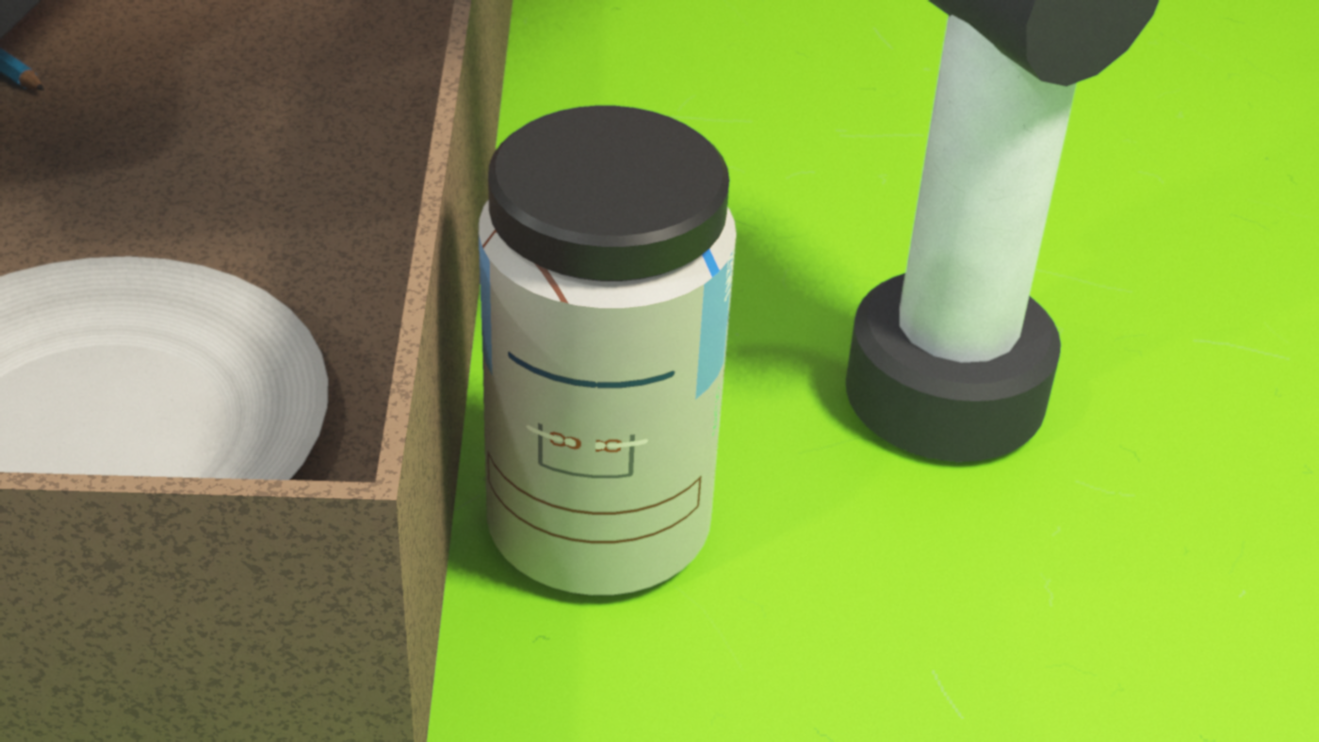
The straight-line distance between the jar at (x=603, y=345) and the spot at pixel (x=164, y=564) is 0.127 m.
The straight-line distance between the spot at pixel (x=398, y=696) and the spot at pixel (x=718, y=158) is 0.166 m.
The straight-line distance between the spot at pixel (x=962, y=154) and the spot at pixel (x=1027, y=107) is 0.026 m.
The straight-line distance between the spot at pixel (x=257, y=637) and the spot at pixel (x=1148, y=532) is 0.293 m.
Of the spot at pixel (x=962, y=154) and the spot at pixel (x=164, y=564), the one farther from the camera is the spot at pixel (x=962, y=154).
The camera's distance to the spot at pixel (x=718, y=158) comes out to 0.499 m.
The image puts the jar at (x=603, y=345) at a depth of 0.488 m.
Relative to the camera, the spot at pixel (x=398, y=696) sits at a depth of 0.467 m.
